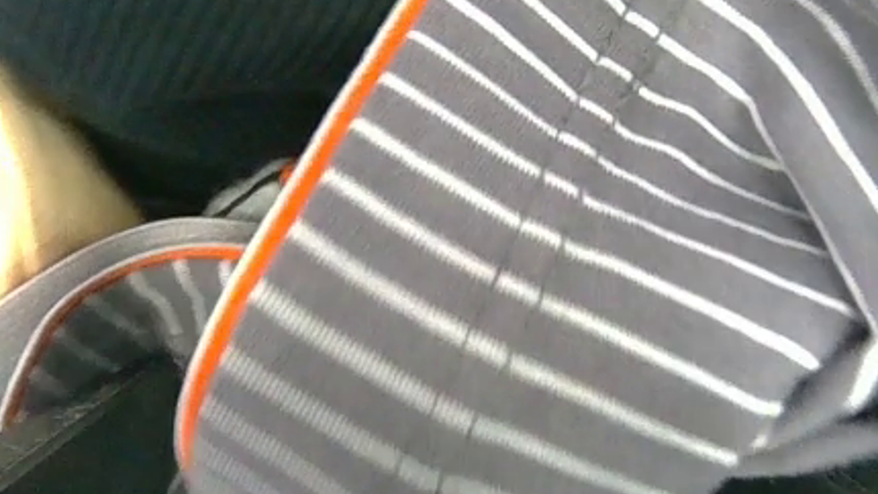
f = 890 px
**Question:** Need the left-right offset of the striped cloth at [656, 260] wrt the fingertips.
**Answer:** Something like 2.3 cm to the right.

